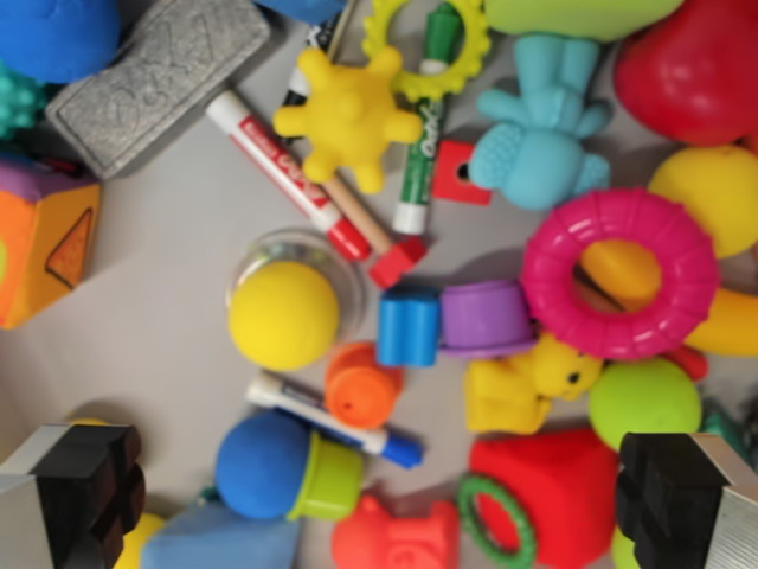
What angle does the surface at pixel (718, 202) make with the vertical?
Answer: ~75 deg
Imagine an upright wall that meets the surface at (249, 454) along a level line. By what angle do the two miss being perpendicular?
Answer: ~46 deg
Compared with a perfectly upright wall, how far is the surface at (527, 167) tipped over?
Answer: ~82 deg
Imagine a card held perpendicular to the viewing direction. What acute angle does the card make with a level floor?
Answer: ~16 deg
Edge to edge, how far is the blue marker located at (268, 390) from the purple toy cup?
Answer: ~3.0 inches
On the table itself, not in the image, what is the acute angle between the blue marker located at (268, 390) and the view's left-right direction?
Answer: ~26 deg
